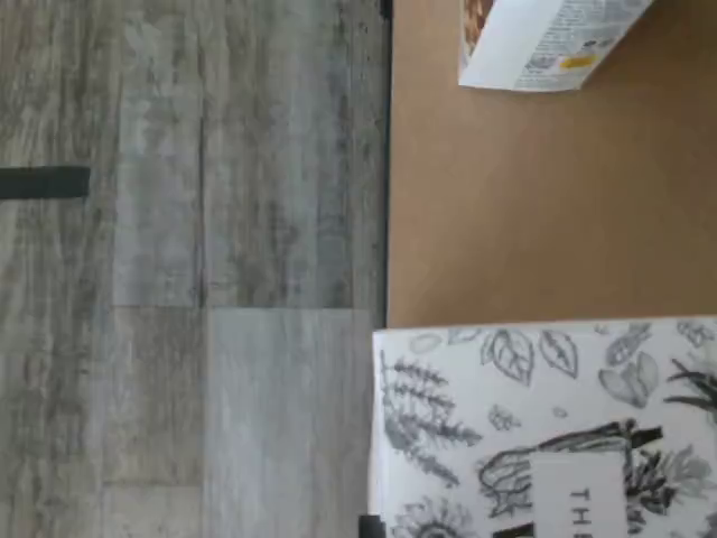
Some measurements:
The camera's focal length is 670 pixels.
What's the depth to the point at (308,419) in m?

0.377 m

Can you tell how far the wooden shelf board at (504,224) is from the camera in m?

0.317 m

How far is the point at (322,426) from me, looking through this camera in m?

0.377 m

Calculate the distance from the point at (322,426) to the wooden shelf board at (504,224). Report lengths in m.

0.153 m

